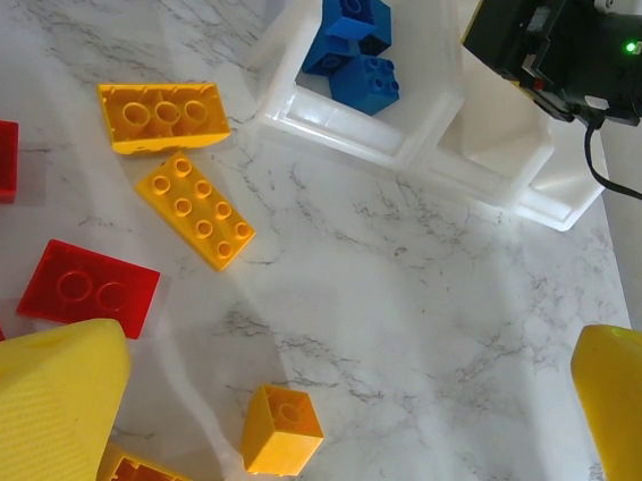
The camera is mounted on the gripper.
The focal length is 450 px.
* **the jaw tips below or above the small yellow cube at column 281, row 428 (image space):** above
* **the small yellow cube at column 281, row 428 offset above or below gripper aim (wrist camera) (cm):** 13.2 down
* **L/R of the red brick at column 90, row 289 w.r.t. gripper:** left
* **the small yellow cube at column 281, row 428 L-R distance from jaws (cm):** 3.4 to the left
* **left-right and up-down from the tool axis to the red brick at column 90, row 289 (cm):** 11.4 to the left / 5.3 down
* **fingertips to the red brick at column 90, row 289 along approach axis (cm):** 7.9
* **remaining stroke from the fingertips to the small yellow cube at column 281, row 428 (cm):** 6.8
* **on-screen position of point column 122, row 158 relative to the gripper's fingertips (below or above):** above
